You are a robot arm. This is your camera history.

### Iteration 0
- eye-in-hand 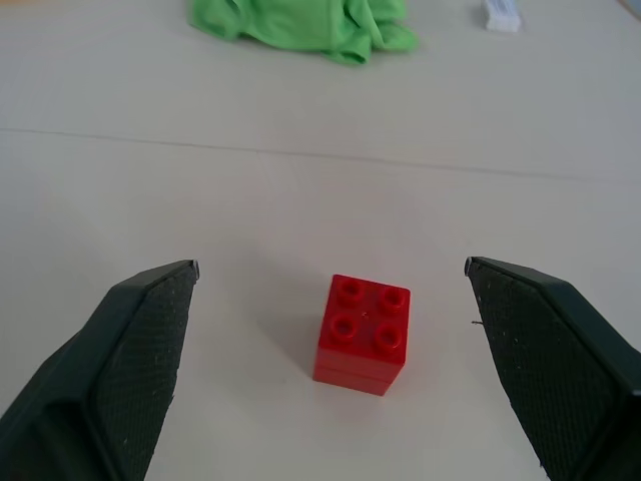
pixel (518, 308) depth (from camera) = 0.080 meters
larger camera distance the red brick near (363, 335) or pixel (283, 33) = pixel (283, 33)

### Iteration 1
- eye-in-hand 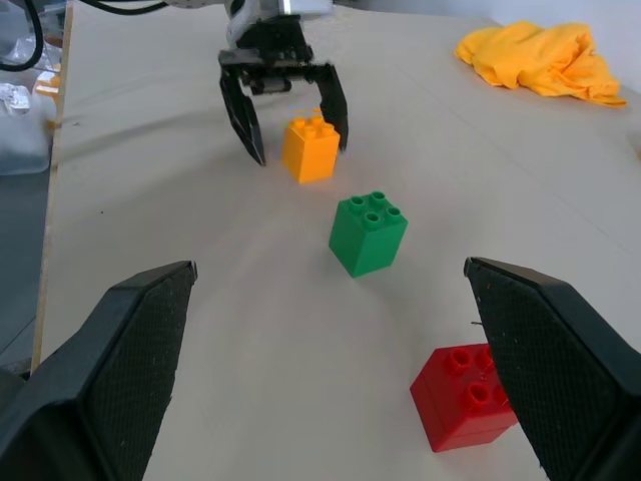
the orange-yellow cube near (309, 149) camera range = 0.300 meters
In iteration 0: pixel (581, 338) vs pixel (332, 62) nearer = pixel (581, 338)
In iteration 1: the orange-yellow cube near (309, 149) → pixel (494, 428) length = 0.215 meters
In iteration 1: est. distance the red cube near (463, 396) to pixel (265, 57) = 0.264 meters
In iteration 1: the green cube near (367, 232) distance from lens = 0.228 meters
